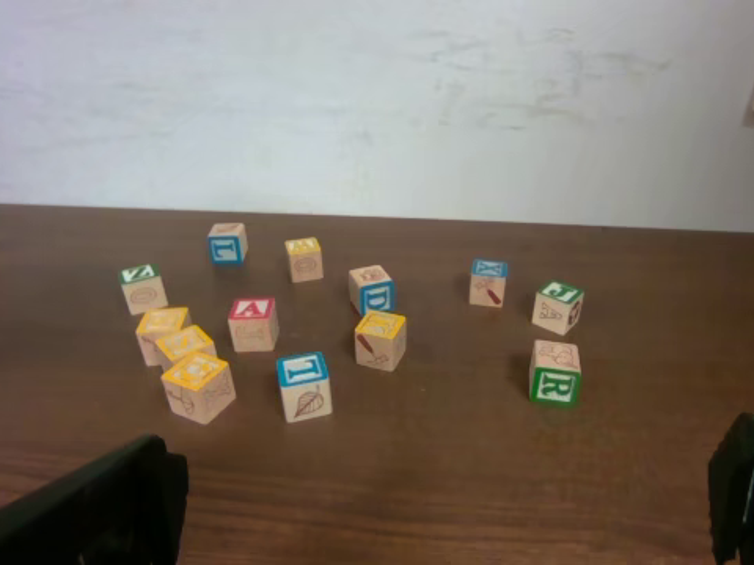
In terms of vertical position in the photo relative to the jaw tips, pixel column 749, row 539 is further down.
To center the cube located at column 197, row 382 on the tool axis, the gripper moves 142 mm left and 119 mm down.
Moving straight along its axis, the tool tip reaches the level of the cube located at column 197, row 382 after 191 mm.
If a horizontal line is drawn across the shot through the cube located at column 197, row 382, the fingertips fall below it.
